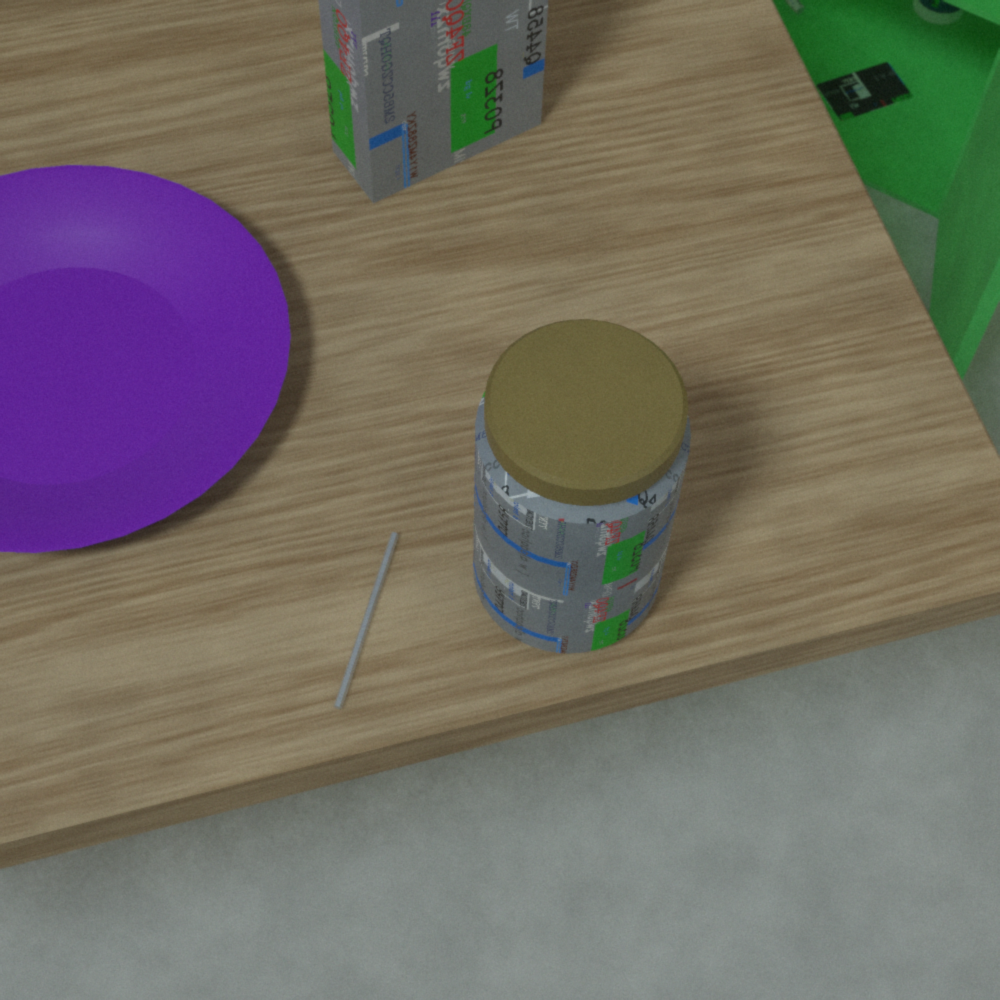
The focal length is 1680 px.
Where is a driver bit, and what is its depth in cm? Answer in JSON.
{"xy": [365, 621], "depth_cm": 68.0}
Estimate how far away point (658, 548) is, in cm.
62.7
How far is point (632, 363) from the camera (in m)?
0.589
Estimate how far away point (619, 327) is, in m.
0.597
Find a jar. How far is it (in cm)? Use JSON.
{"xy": [577, 483], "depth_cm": 56.5}
